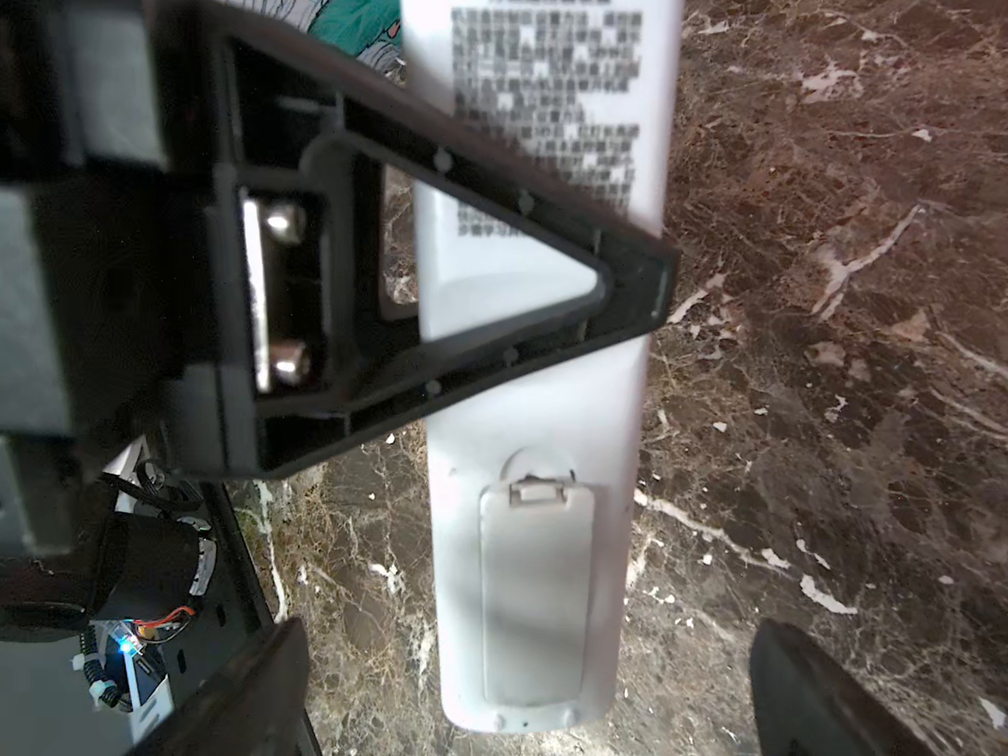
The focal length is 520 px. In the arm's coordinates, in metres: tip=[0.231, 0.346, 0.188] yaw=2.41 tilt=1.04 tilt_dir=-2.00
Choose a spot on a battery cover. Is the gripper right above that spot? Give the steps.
Battery cover: pixel (540, 599)
Where the gripper would land: (595, 654)
Error right in the picture ≈ -0.007 m
Error up in the picture ≈ 0.010 m
Picture right, in the arm's axes = (cos(yaw), sin(yaw)) = (cos(2.41), sin(2.41)) = (-0.744, 0.668)
Picture up, in the arm's axes = (-sin(yaw), cos(yaw)) = (-0.668, -0.744)
Move = error right * picture right + error up * picture up = -0.007 * (-0.744, 0.668) + 0.010 * (-0.668, -0.744) = (-0.001, -0.012) m
New position = tip + move = (0.231, 0.346) + (-0.001, -0.012) = (0.230, 0.334) m
Distance to move = sqrt((-0.001)^2 + (-0.012)^2) = 0.012 m
Lined up (within 0.02 m)? 0.012 < 0.02, so yes
